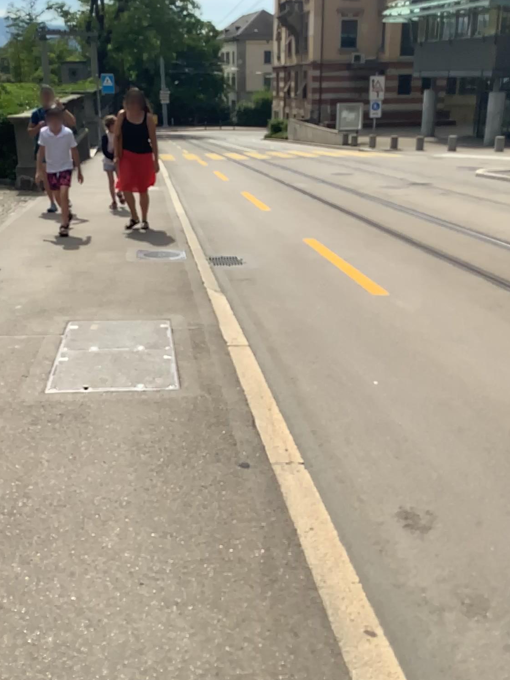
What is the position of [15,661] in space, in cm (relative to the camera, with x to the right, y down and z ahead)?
(-66, 89, 199)

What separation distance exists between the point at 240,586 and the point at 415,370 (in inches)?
94.9

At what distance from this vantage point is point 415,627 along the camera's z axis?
229cm

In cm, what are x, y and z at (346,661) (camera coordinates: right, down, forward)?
(26, 90, 204)

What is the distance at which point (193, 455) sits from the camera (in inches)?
126

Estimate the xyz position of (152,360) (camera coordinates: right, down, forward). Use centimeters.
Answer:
(-64, 13, 442)

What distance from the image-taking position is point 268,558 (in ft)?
8.18

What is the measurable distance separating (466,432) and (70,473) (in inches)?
77.7

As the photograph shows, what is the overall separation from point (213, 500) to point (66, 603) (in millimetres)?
773

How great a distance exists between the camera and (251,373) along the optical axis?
4.22 meters

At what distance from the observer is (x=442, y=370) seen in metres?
4.44

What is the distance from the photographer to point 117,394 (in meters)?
3.88

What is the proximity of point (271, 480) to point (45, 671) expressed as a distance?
1.30m

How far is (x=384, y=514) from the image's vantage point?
2918 millimetres

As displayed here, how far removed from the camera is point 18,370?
4235 mm

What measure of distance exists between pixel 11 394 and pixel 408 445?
2095mm

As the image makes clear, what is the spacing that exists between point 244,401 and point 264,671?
1944 millimetres

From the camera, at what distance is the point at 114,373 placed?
4190 millimetres
